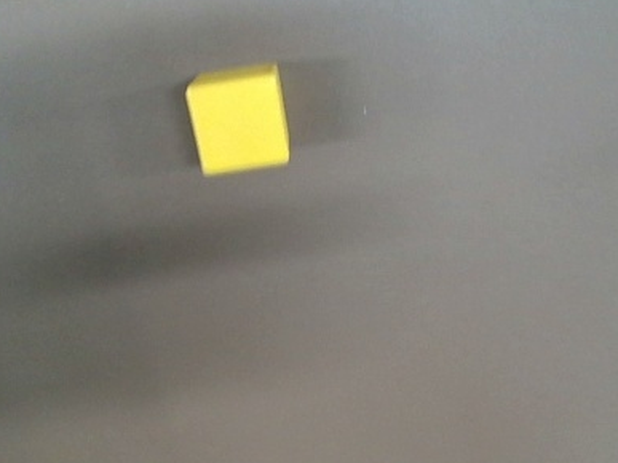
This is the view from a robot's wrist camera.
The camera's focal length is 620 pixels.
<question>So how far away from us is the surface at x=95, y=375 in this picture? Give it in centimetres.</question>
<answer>approximately 46.9 centimetres</answer>
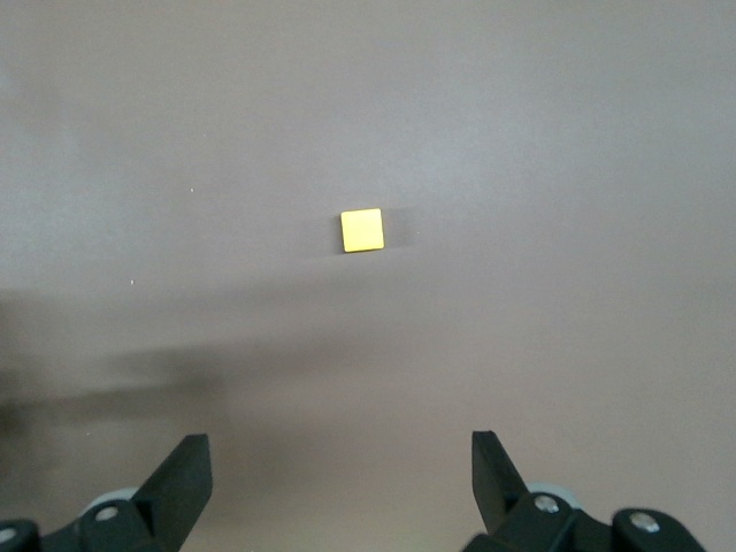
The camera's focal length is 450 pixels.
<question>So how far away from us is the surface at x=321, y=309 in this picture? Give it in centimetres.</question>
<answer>approximately 62.7 centimetres</answer>
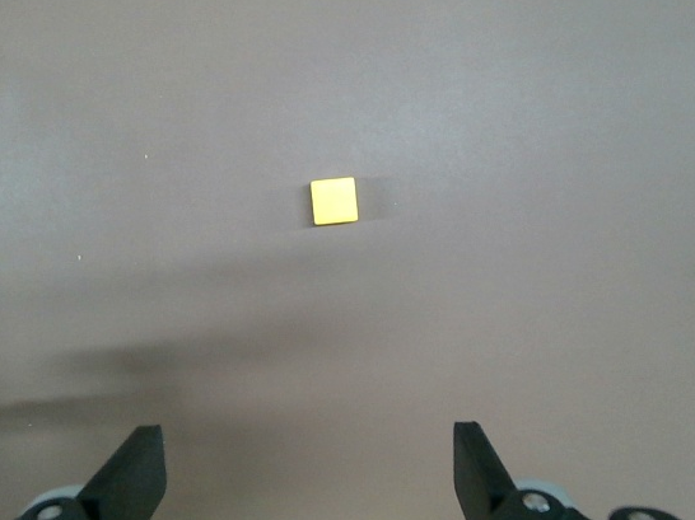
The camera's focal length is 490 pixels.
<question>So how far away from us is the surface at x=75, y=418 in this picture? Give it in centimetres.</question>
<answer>approximately 65.2 centimetres</answer>
